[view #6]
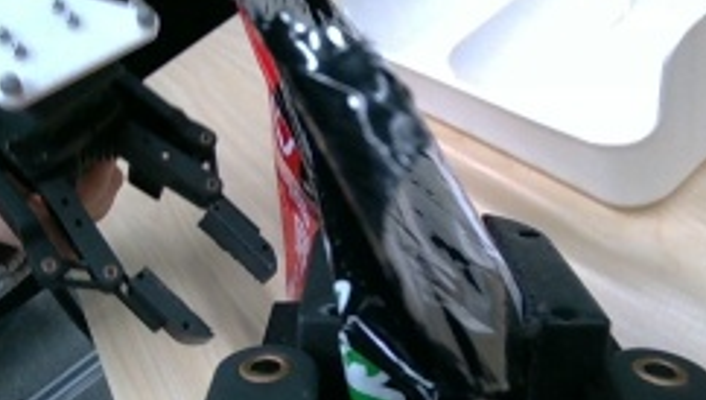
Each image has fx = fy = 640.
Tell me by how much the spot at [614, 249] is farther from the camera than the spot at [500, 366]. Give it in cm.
20.1

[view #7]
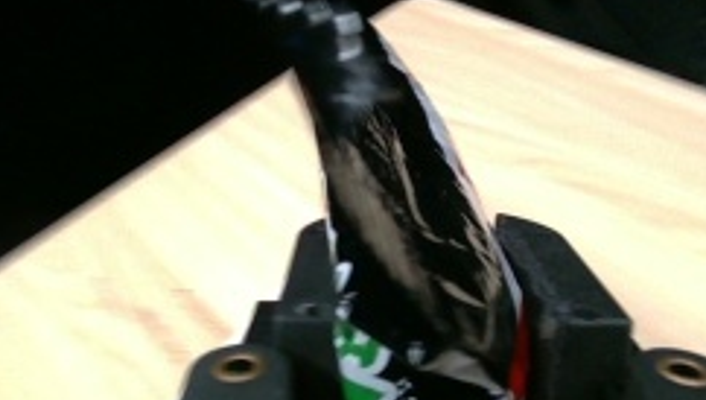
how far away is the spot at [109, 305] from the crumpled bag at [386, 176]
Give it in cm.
33.8

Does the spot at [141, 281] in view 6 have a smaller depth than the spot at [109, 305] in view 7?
yes

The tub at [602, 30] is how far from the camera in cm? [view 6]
36.8

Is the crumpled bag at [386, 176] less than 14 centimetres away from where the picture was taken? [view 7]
yes

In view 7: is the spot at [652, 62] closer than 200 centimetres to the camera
yes

